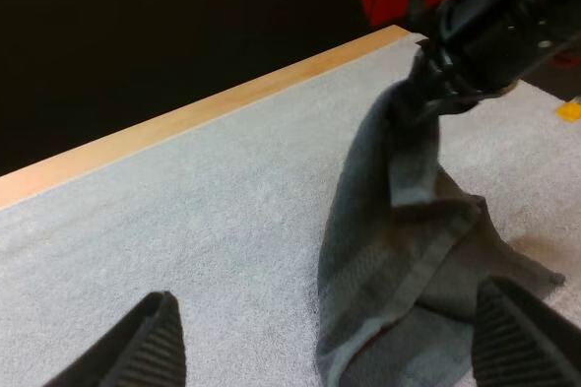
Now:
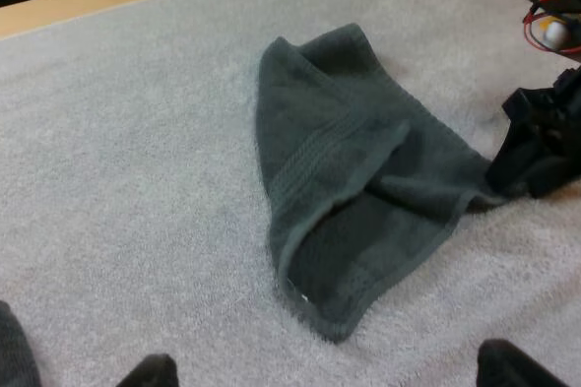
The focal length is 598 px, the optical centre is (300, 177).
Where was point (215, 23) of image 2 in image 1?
[246, 147]
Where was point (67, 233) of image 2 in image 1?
hidden
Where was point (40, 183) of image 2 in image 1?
[97, 322]
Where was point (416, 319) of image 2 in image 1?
out of view
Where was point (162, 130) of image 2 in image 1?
[206, 257]
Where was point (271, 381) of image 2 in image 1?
out of view
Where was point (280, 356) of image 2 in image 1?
out of view
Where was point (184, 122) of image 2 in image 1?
[226, 247]
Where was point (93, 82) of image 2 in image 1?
[139, 217]
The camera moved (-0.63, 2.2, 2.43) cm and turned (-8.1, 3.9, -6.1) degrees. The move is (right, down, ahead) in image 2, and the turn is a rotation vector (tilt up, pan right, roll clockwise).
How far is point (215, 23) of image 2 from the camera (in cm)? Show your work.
Match in image 1: (246, 147)
Lens distortion: small
With the camera's turn undone = (246, 147) rotated by (8.1, -3.9, 6.1) degrees = (211, 53)
Parallax in y = 53 − 23 = 30 px
Pixels from centre = 53 − 177 = -124 px
Depth = (focal length × move down − pixels from centre × move ahead) ÷ parallax = (598 × 2.2 − (-124) × 2.43) ÷ 30 = (1315.6 − (-301.32)) ÷ 30 = 1616.92 ÷ 30 = 53.9 cm
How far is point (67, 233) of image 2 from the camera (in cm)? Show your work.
Match in image 1: hidden, so can't triangulate
Depth ≈ 39.5 cm
